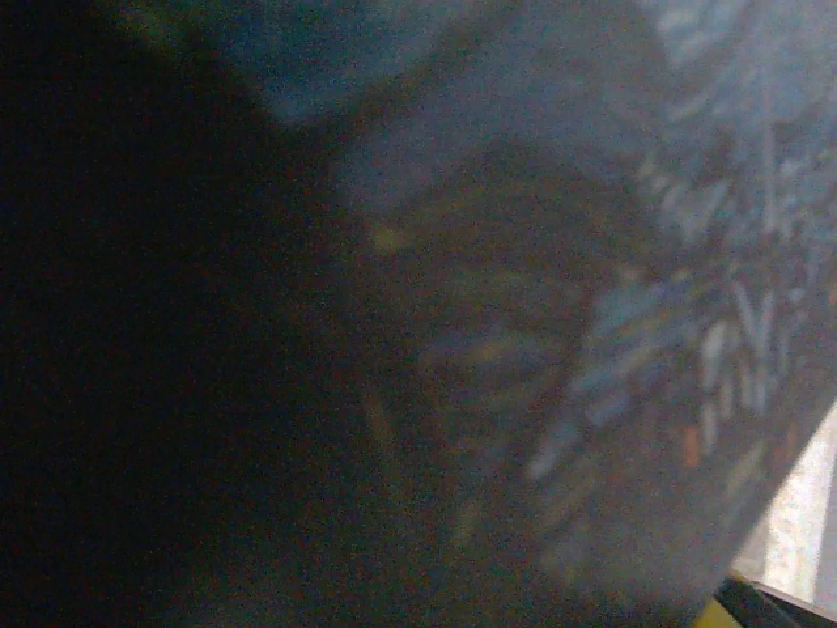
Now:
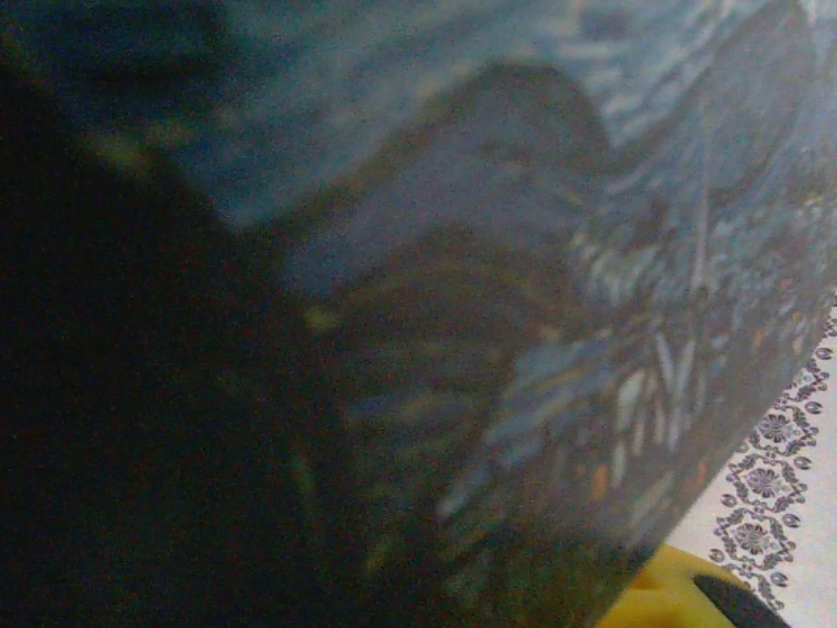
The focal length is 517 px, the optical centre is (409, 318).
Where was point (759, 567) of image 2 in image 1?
out of view
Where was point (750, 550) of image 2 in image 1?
out of view
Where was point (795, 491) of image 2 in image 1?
out of view
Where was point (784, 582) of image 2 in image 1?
out of view
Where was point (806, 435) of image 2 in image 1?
out of view
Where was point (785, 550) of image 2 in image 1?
out of view
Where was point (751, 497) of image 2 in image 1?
out of view
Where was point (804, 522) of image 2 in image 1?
out of view
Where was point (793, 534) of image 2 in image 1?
out of view
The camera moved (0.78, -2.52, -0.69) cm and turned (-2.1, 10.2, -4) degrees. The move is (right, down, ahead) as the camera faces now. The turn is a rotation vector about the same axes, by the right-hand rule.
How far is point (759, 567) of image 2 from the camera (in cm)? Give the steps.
Match in image 1: out of view, so can't triangulate
Depth ≈ 52.1 cm
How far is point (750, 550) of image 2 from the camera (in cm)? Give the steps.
Match in image 1: out of view, so can't triangulate
Depth ≈ 52.9 cm
